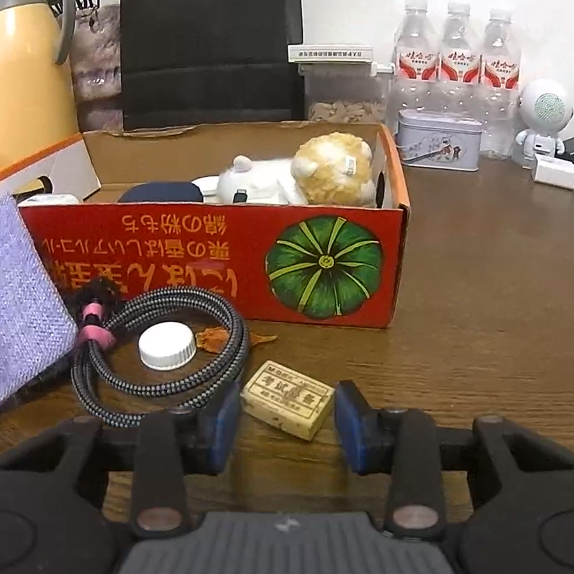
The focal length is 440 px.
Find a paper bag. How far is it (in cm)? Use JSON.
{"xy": [208, 27], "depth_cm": 50.2}
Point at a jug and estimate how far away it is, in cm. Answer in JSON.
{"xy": [17, 67], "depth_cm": 41.2}
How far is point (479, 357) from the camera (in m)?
0.214
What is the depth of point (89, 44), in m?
0.522
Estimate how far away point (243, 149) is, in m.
0.418
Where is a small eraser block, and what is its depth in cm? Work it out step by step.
Position in the image: (287, 399)
Endpoints: (274, 427), (298, 372)
Apparent size = sqrt((298 - 274)**2 + (427 - 372)**2) = 60 px
Actual size ~ 2.3 cm
Distance = focal length * actual size / apparent size = 440 * 2.3 / 60 = 16.9 cm
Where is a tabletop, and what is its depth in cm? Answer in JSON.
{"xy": [525, 302], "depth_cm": 25.8}
